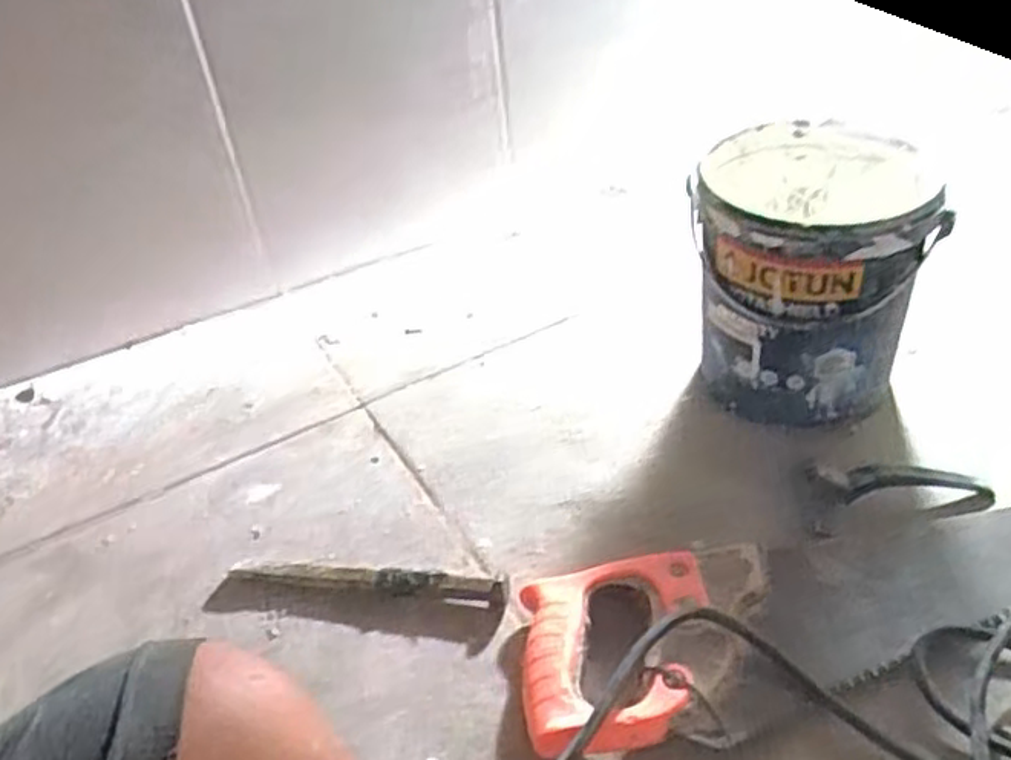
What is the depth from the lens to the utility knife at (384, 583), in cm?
59.3
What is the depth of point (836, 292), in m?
0.607
